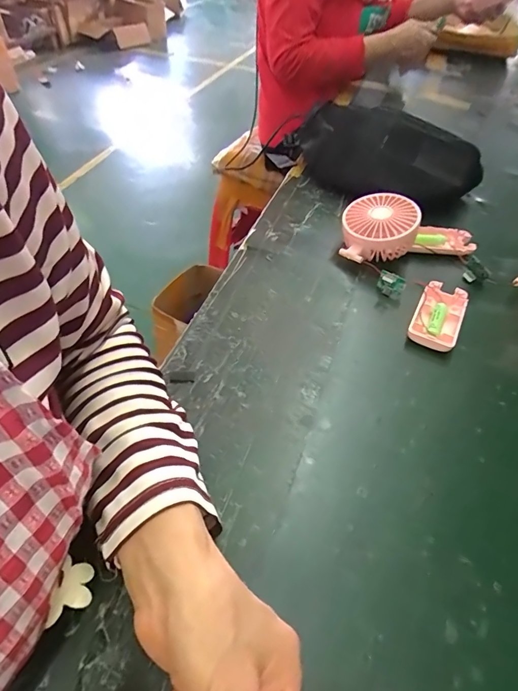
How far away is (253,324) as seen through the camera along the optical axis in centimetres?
42.6

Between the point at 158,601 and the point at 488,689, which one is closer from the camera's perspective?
the point at 158,601

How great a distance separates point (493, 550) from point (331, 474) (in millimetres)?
123

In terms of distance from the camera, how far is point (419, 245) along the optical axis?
50.9 centimetres

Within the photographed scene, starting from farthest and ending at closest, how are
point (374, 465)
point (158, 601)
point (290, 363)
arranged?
point (290, 363) → point (374, 465) → point (158, 601)

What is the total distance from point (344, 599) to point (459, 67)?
1.14 metres

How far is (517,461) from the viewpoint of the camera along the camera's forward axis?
1.099 ft

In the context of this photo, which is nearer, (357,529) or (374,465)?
(357,529)

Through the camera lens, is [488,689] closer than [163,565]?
No

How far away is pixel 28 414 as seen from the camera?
0.569 ft

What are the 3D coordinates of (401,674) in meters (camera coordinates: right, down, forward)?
(0.084, 0.193, 0.240)

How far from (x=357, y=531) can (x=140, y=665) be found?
0.16 metres

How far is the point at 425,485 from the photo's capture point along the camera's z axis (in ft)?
1.05

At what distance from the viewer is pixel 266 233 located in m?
0.53

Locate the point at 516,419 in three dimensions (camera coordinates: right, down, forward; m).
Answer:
(0.226, 0.065, 0.357)

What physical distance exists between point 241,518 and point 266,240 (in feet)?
1.10

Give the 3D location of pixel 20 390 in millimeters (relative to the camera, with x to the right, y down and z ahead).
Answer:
(-99, 19, 169)

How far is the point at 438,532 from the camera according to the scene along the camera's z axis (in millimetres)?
296

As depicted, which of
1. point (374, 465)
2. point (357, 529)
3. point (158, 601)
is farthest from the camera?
point (374, 465)

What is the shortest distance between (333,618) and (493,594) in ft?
0.36

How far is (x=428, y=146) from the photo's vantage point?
1.831 feet

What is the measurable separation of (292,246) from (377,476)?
29.5 cm

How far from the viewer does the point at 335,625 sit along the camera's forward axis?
25.8 centimetres
